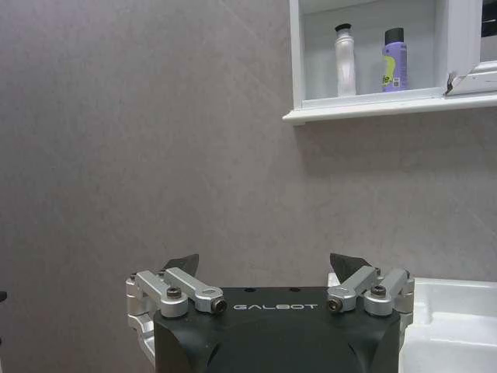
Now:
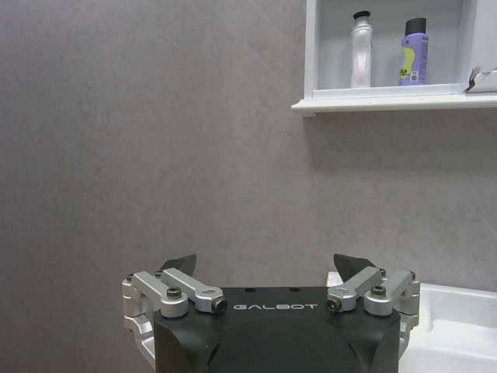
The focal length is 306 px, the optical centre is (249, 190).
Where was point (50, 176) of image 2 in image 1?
[49, 197]
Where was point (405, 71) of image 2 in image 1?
[387, 78]
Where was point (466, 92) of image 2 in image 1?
[445, 95]
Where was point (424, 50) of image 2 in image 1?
[403, 58]
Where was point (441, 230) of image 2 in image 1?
[433, 226]
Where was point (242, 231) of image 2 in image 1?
[242, 239]
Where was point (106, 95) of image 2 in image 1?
[102, 115]
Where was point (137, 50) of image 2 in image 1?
[130, 70]
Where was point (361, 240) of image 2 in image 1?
[357, 240]
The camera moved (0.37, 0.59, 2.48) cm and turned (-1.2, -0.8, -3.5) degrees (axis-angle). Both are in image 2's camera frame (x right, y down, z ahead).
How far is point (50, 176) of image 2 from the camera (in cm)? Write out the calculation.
In image 1: (49, 197)
Lens distortion: small
With the camera's turn undone = (49, 197) rotated by (1.2, 0.8, 3.5) degrees = (55, 179)
Parallax in x = 55 - 50 = 5 px, too small to triangulate
Depth by eye ≈ 100.5 cm
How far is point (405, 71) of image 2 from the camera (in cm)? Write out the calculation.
In image 1: (387, 78)
Lens distortion: small
With the camera's turn undone = (387, 78) rotated by (1.2, 0.8, 3.5) degrees = (400, 79)
Parallax in y = 79 - 71 = 8 px, too small to triangulate
Depth by eye ≈ 55.6 cm
